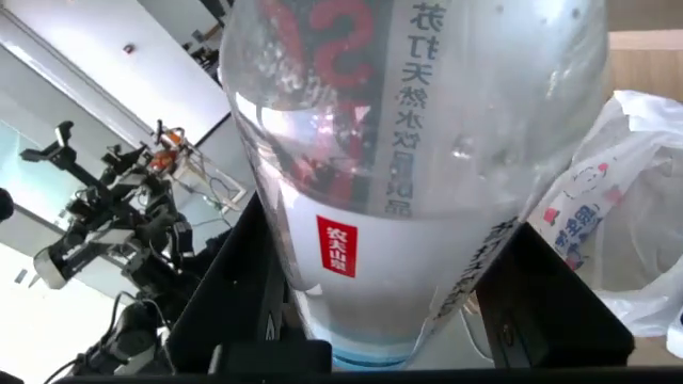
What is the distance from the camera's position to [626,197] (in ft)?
1.676

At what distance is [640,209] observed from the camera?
0.489 m

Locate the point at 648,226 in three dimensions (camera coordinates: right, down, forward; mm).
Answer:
(423, 51, 478)

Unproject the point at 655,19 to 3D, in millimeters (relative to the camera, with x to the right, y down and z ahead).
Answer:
(373, -203, 414)

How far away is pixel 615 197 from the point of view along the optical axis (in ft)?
1.718

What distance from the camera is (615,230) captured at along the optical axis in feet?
1.701

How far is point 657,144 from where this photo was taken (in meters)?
0.480

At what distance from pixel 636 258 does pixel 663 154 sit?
14.9 centimetres

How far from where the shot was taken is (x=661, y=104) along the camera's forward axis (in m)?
0.534

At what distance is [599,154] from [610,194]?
0.064m

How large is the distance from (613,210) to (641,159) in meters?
0.084

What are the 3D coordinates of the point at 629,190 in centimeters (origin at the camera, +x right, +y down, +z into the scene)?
(42.4, 0.1, 51.1)

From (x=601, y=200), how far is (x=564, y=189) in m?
0.055

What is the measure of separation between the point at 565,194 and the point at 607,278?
133mm

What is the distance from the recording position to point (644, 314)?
0.388 m

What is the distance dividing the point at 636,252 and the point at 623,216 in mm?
55

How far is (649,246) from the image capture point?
0.474 metres

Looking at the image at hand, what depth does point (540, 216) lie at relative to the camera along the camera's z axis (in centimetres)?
55.0
